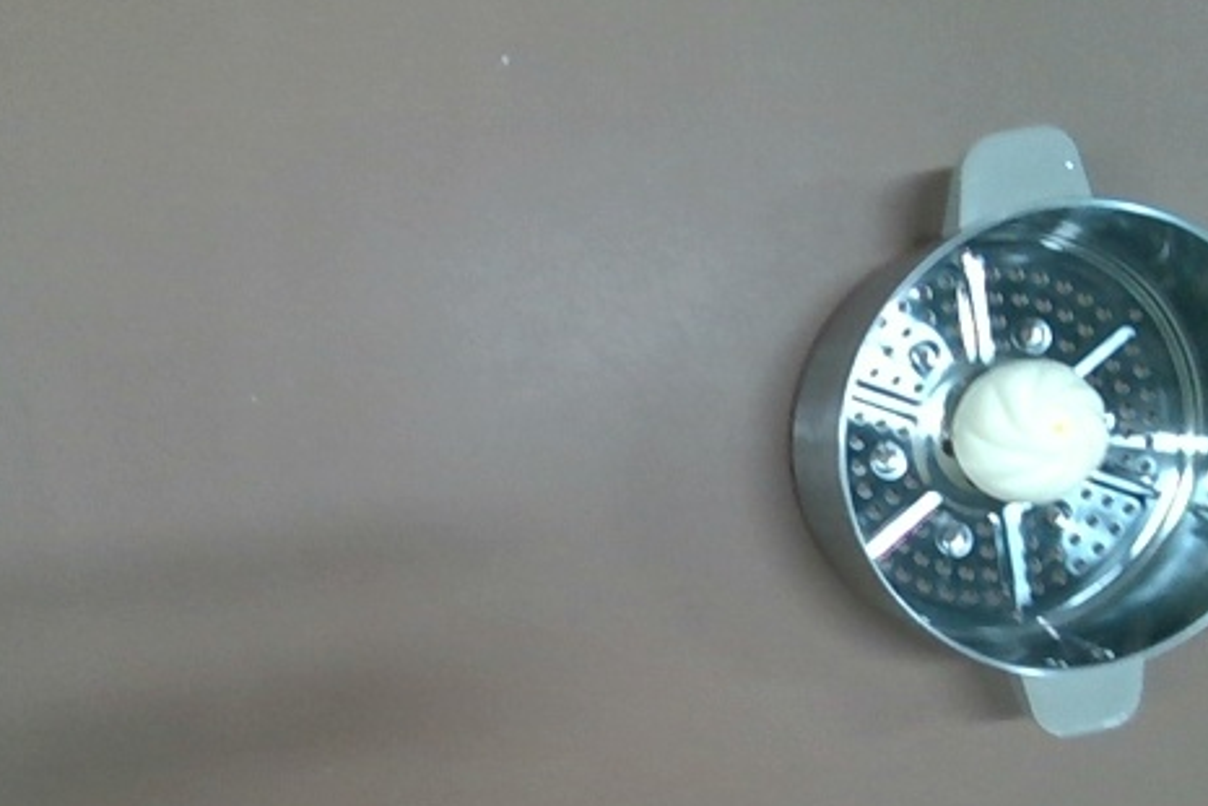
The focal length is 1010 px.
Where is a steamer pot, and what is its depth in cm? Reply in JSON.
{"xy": [1141, 568], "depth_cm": 56.8}
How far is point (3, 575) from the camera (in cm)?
57.6
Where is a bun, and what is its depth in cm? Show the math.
Location: (1027, 427)
Edge pixels: (975, 378), (1080, 483)
Span in pixels = √((1080 − 975)² + (483 − 378)²) = 148 px
True span ≈ 7.8 cm
Depth = focal length × true span ÷ span in pixels = 1010 × 7.8 ÷ 148 = 53.2 cm
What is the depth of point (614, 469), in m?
0.572
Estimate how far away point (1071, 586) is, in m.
0.577
